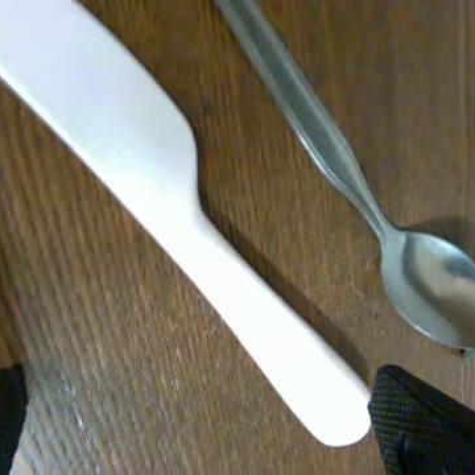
Input: With a left-right mirroring error, which side of the gripper would the metal spoon at [443, 284] show up on in the camera image, right or left?
Output: left
Input: Does moving the white plastic knife at [157, 170] a short way to the left in the image take it farther from the metal spoon at [443, 284]?
Output: yes
Input: Would the NumPy slice img[:, :img.shape[1] // 2] include the white plastic knife at [157, 170]?
Output: yes
